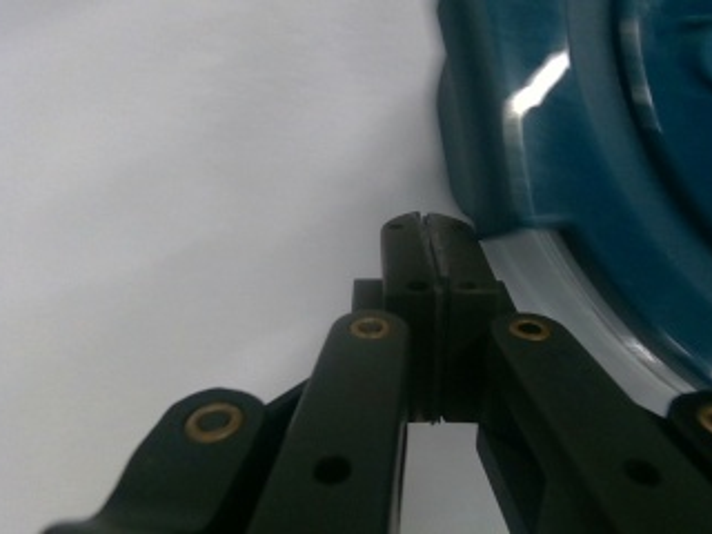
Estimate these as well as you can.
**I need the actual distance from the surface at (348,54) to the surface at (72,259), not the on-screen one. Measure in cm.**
~9.2 cm

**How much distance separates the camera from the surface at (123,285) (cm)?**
~12.4 cm

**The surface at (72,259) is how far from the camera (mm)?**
~124 mm

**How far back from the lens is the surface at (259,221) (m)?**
~0.130 m

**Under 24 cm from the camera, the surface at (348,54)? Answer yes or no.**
yes

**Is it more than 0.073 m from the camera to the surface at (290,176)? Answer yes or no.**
yes

